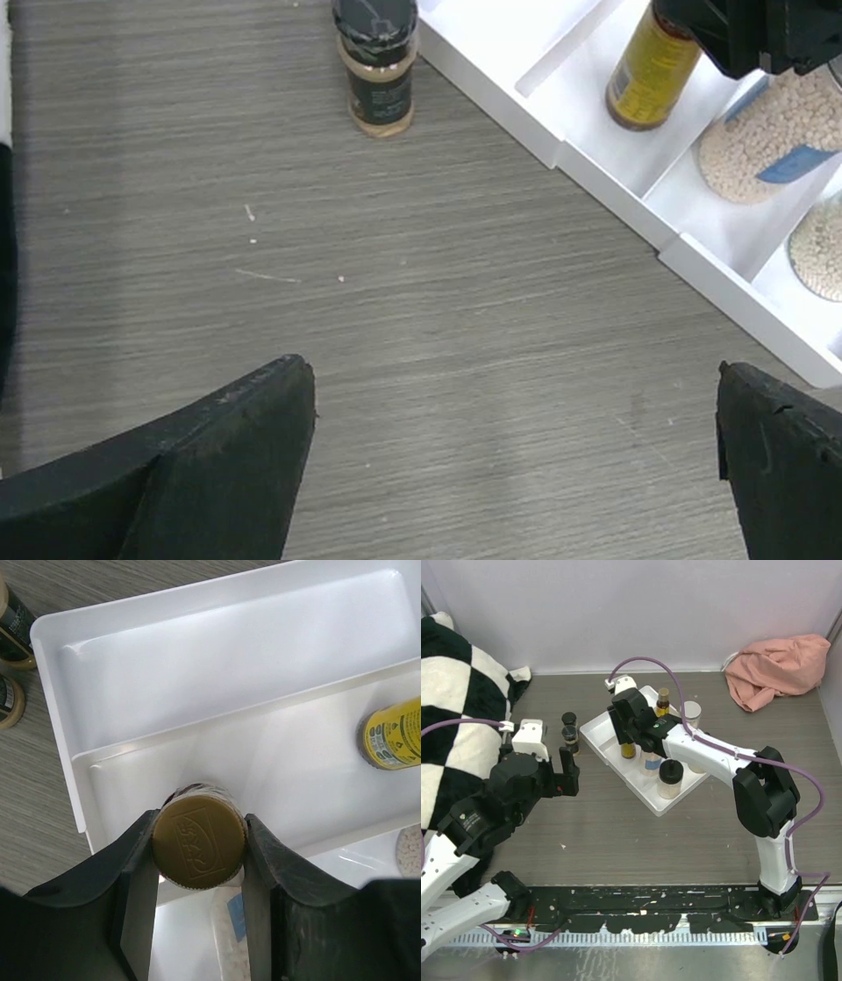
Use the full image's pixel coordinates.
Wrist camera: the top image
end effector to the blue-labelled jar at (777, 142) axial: 21.8 cm.
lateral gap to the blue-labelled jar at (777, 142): Right: 13.8 cm.
